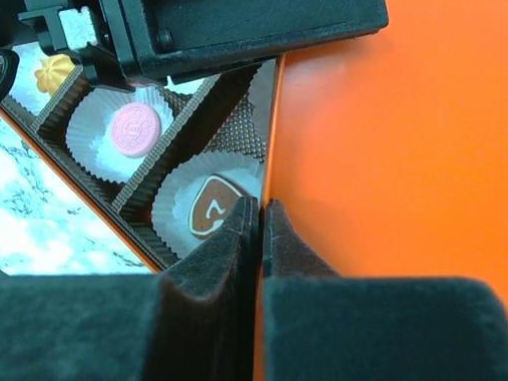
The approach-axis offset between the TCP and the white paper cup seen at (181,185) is 8.8 cm.
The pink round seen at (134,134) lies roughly 20.3 cm from the fingertips.
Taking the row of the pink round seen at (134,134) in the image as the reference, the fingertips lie below it.
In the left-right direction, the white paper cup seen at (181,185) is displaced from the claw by 6.5 cm left.
